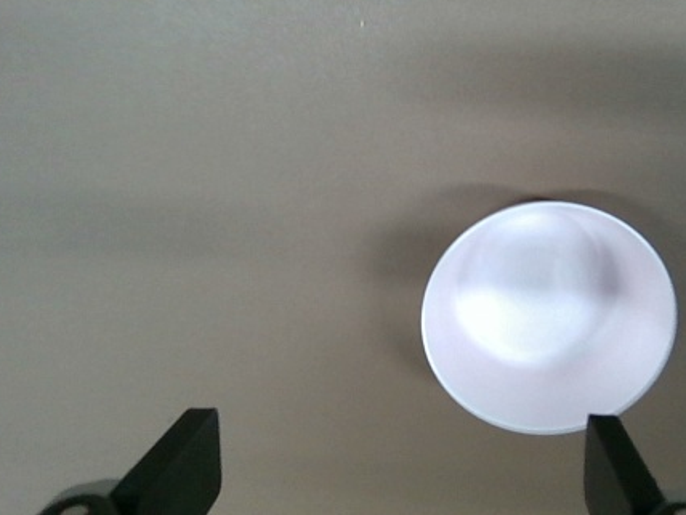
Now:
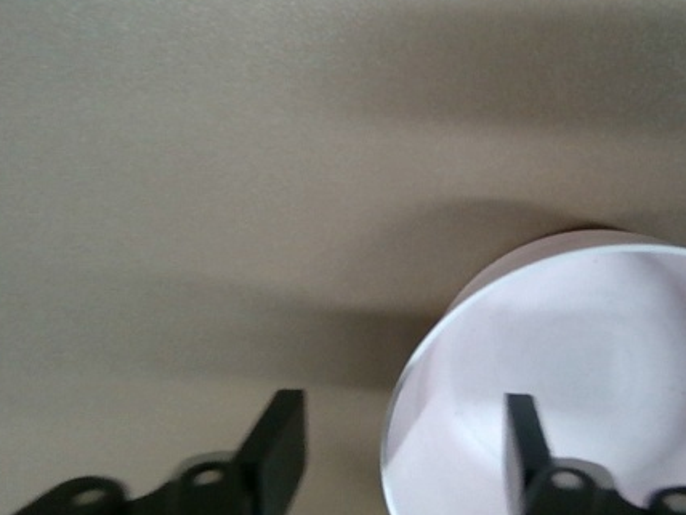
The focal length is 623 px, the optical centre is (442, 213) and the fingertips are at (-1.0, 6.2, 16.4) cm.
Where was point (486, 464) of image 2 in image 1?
[473, 338]
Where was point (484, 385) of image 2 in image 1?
[475, 288]
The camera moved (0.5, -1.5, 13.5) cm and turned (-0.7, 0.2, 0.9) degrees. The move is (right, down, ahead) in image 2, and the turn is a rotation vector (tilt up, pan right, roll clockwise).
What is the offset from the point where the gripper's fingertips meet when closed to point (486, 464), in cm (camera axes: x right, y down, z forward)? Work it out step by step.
Same point in image 1: (473, 338)
Lens distortion: small
With the camera's turn undone = (473, 338) rotated by (0.7, -0.2, -0.9) degrees = (473, 330)
Shift in y = 330 - 464 = -134 px
Pixels from centre = 330 - 213 = 117 px
Depth = (focal length * move down - pixels from centre * move ahead) / shift = (623 * (-1.5) - 117 * 13.5) / (-134) = (-934.5 - 1579.5) / (-134) = -2514 / (-134) = 18.8 cm
Right of the camera = (x - centre x) * depth / focal length = (486 - 442) * 18.8 / 623 = 1.3 cm
Down from the camera = (y - centre y) * depth / focal length = (464 - 213) * 18.8 / 623 = 7.6 cm
From the fingertips = (right, down, depth) - fingertips = (1.3, 7.6, 18.8) - (-1.0, 6.2, 16.4) = (2.3, 1.4, 2.4) cm
Between the fingers? no
